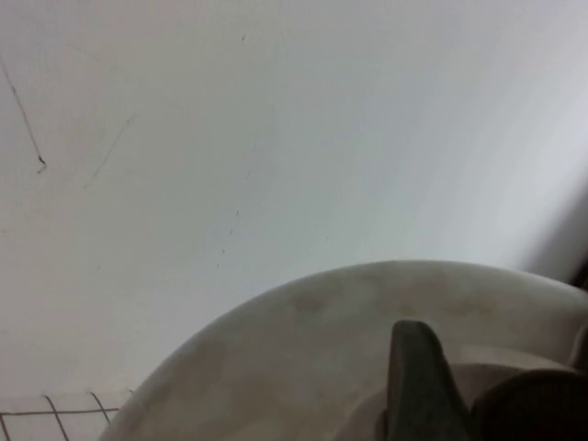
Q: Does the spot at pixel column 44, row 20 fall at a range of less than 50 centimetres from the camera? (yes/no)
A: Yes.
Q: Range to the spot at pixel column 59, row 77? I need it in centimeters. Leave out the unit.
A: 29.4
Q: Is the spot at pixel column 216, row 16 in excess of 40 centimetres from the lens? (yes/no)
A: No.
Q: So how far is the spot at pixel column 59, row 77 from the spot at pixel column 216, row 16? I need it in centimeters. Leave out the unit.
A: 9.6
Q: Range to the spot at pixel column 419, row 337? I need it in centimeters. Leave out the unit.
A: 10.4
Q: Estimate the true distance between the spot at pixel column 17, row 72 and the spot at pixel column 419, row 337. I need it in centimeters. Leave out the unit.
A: 25.9
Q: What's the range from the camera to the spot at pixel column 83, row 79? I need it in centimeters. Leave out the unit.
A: 30.2
